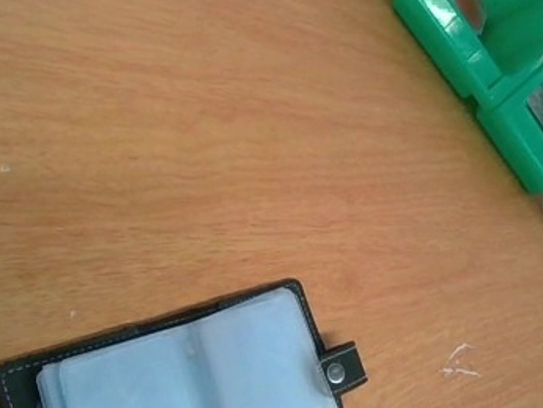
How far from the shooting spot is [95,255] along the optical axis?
0.839ft

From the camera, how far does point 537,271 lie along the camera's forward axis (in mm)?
522

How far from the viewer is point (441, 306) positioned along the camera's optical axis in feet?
1.338

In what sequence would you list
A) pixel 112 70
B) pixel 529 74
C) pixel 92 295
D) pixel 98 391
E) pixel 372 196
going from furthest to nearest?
pixel 529 74, pixel 372 196, pixel 112 70, pixel 92 295, pixel 98 391

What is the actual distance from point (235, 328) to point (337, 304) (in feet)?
0.276

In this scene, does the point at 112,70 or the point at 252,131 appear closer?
the point at 112,70

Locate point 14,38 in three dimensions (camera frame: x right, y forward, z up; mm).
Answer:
(-104, 266, 67)

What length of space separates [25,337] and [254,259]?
118 millimetres

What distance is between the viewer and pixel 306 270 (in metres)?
0.333

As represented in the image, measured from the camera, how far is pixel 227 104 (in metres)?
0.334

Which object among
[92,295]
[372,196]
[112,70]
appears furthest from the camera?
[372,196]

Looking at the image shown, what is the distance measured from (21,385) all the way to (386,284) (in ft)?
0.737

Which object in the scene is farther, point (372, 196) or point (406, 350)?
point (372, 196)

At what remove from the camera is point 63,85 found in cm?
27.4

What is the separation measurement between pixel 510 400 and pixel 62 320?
33.4 cm

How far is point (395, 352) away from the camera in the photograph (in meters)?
0.361

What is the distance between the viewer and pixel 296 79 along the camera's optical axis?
1.249 ft

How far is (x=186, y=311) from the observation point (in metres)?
0.275

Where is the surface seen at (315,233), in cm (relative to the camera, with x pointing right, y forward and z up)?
(2.5, 34.7, -1.7)

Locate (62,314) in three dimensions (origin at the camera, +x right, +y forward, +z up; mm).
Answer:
(-79, 239, -42)

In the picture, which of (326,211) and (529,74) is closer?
(326,211)

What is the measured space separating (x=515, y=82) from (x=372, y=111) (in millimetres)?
139

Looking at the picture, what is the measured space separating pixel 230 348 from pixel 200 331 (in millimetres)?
16
